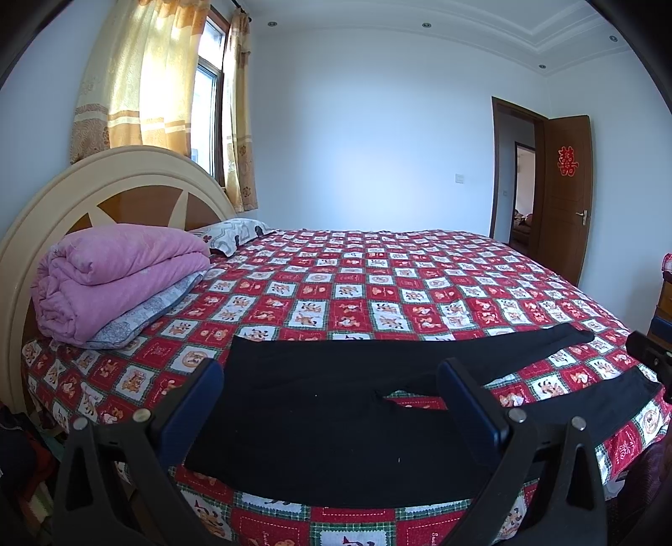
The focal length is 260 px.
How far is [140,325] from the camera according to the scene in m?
0.467

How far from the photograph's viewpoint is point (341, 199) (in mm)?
2399

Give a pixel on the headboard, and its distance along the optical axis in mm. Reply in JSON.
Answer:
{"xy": [126, 184], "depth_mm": 741}

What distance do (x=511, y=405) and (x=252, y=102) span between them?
289.0cm

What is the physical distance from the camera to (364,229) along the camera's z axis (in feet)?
8.189

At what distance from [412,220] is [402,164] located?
1.865ft

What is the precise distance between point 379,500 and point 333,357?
26.4cm

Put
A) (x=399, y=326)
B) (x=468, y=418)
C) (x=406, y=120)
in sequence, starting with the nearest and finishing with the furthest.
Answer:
(x=468, y=418) → (x=399, y=326) → (x=406, y=120)

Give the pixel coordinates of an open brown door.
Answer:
(566, 192)

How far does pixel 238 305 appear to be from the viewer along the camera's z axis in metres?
0.656

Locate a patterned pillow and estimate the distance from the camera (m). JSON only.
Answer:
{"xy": [235, 235], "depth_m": 1.149}

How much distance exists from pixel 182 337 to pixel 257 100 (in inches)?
100.39

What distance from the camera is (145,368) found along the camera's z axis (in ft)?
1.263

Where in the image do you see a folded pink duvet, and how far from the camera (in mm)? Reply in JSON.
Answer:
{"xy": [113, 277], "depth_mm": 423}

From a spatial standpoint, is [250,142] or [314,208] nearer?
[250,142]

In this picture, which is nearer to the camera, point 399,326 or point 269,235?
point 399,326

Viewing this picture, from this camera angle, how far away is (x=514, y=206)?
11.696 ft

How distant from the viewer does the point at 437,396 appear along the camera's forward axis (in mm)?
353

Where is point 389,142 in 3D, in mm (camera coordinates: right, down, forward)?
(592, -1389, 2149)

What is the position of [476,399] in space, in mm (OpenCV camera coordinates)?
(53, 40, 74)

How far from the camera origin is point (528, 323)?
52.8cm
